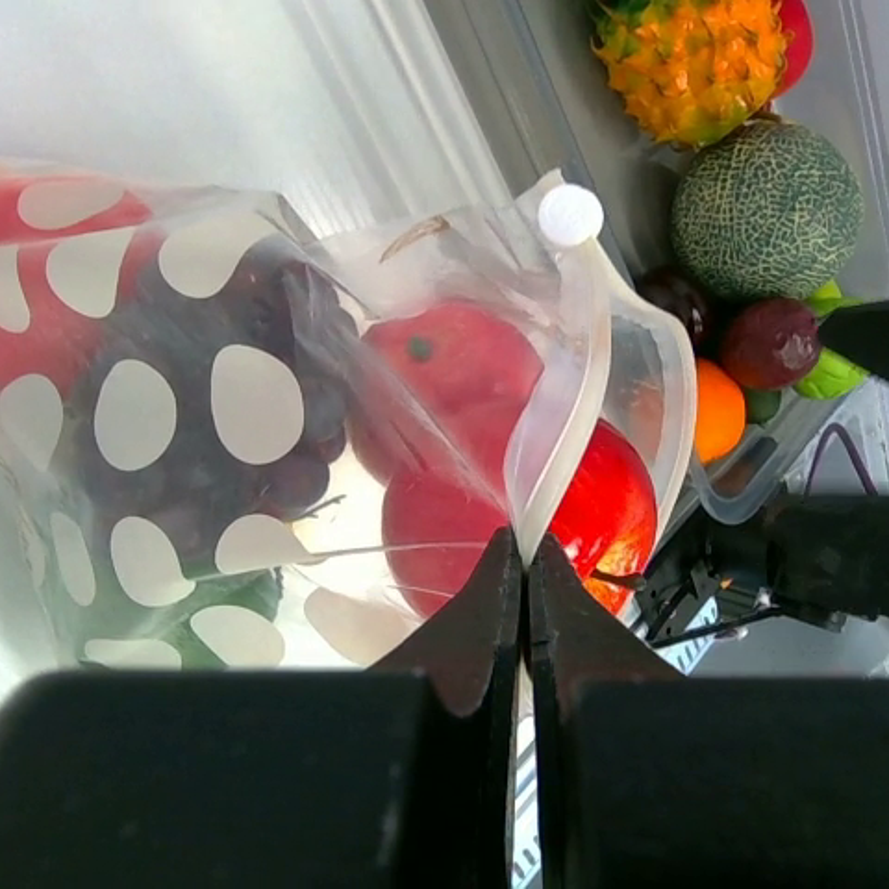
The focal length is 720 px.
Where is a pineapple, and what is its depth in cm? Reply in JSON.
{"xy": [695, 65], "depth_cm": 39.8}
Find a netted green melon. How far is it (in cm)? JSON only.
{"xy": [769, 212], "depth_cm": 42.8}
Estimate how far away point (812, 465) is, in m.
0.665
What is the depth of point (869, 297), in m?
0.581
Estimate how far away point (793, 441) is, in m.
0.530
